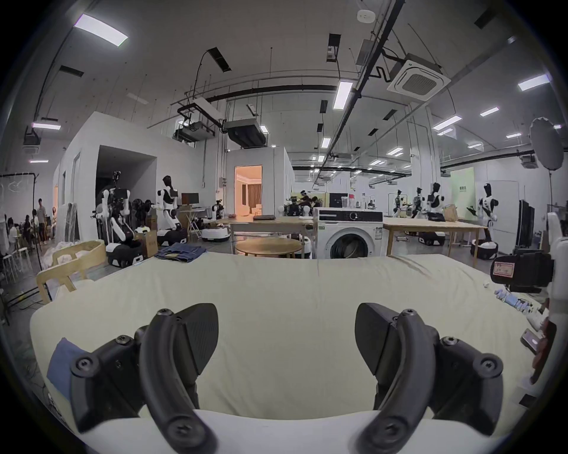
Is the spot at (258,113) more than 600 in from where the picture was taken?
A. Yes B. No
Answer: B
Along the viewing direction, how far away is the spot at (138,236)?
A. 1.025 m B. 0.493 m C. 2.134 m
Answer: C
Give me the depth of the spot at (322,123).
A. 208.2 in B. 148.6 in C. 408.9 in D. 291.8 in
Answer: D
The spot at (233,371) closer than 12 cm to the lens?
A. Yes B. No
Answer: B
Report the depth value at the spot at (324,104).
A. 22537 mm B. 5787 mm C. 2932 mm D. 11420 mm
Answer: B
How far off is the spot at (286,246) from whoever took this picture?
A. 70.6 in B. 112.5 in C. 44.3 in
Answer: A
